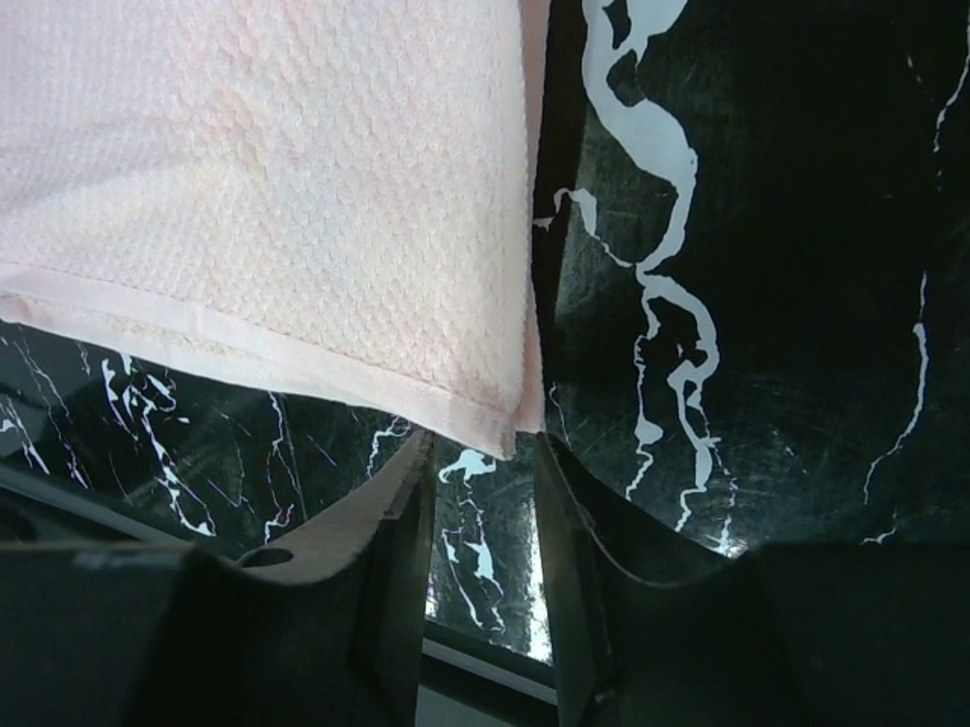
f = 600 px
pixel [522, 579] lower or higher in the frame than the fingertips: Lower
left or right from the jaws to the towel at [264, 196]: Left
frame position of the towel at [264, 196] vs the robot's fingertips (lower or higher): Higher
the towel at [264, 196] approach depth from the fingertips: 6.4 cm
